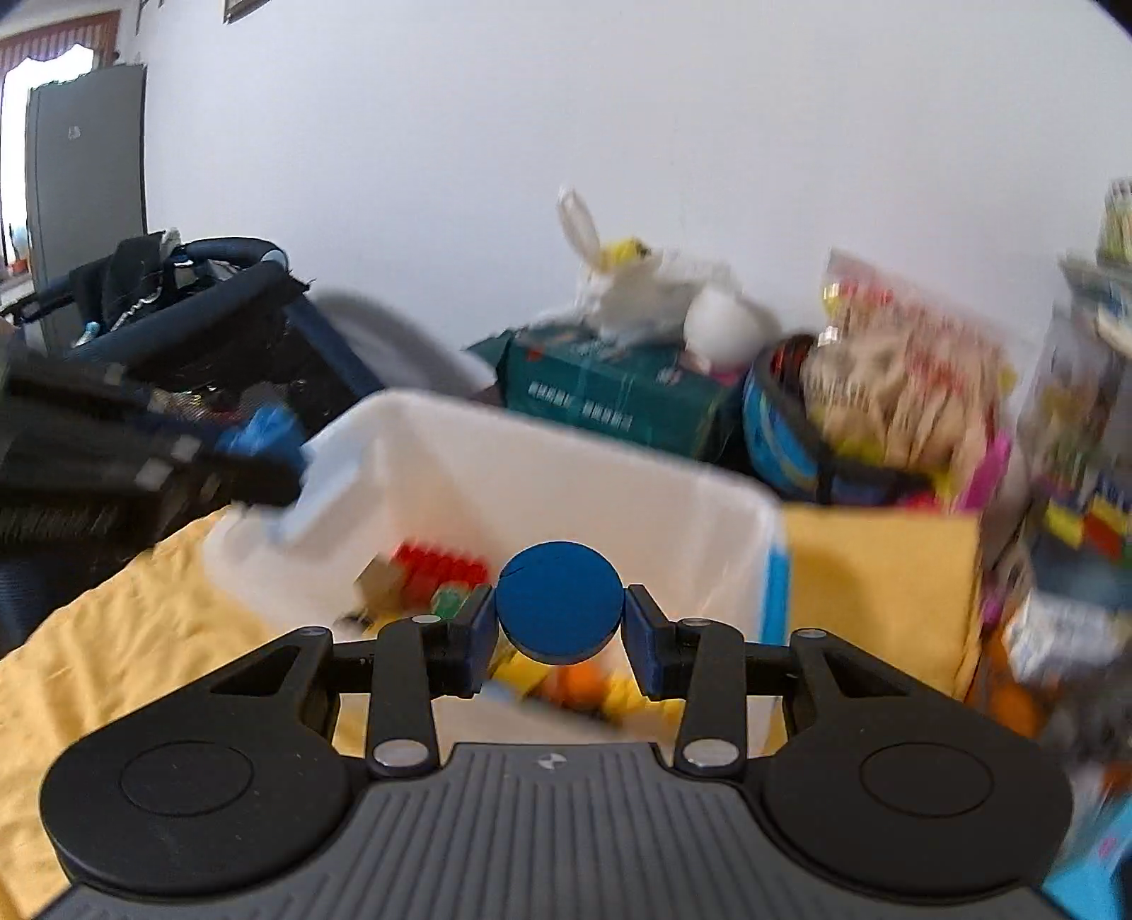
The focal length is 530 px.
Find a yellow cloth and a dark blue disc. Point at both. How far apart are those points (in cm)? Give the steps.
Yellow cloth: at (878, 579), depth: about 33.0 cm
Dark blue disc: at (559, 599), depth: about 11.5 cm
Difference across the image: about 23.9 cm
Depth difference = 33.0 - 11.5 = 21.5 cm
Total distance = sqrt(difference across the image^2 + depth difference^2) = sqrt(23.9^2 + 21.5^2) = 32.1 cm
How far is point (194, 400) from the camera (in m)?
0.77
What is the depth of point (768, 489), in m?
0.50
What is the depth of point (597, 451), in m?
0.29
